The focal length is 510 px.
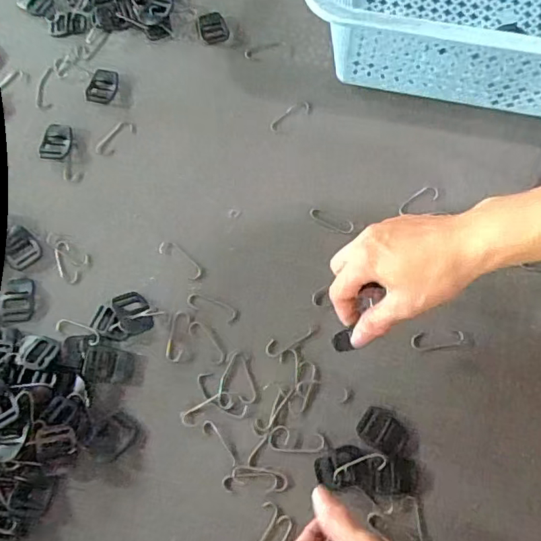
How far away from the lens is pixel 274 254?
46.3cm

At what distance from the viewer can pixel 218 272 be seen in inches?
18.04

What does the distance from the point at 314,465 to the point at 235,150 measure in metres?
0.29

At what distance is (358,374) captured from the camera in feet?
1.40

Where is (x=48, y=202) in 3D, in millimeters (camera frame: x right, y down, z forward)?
(-209, -64, 484)

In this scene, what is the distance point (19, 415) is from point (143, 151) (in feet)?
0.85

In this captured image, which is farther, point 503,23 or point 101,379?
point 503,23

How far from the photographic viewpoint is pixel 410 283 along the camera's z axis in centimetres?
33.7

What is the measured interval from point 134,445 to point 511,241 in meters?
0.32

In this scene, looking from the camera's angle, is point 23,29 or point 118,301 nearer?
point 118,301

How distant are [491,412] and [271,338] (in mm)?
188

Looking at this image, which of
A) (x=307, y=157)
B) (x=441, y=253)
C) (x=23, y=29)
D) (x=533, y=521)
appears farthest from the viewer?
(x=23, y=29)

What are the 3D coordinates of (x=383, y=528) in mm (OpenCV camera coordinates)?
(86, 196, 390)

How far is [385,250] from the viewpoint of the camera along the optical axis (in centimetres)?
34.6

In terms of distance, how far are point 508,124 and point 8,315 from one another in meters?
0.50

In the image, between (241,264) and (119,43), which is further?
(119,43)

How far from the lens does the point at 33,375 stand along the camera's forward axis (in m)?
0.42

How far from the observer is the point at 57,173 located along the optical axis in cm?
49.4

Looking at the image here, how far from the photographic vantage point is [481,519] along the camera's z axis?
1.288ft

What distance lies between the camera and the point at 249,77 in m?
0.52

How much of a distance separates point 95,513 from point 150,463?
2.14 inches

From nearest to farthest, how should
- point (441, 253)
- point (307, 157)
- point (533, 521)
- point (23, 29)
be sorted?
point (441, 253), point (533, 521), point (307, 157), point (23, 29)

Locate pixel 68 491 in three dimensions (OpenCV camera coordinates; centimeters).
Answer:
(-16.0, 17.5, 40.6)
